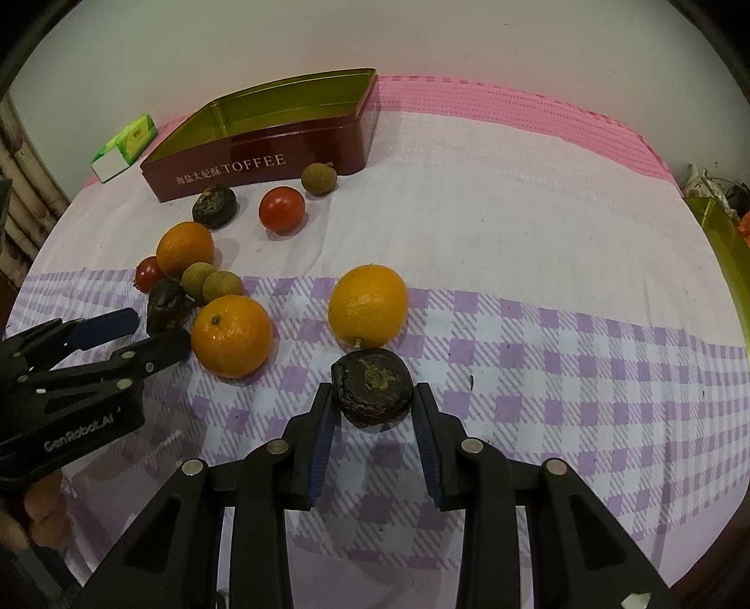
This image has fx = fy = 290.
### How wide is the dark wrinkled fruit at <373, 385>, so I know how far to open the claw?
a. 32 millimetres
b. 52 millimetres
a

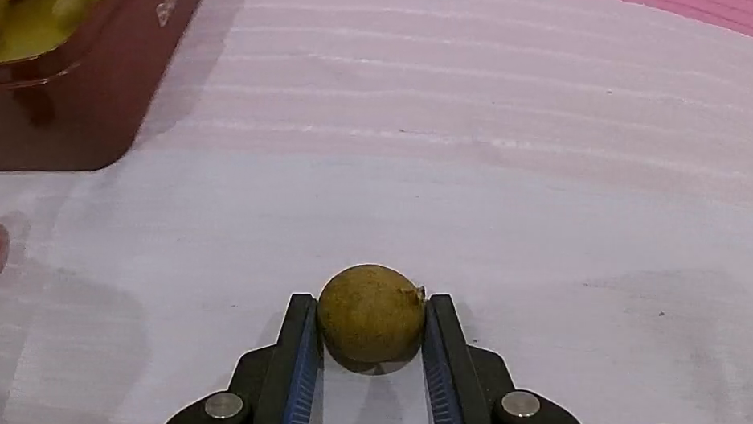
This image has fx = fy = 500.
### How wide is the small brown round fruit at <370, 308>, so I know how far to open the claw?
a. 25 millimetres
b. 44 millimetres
a

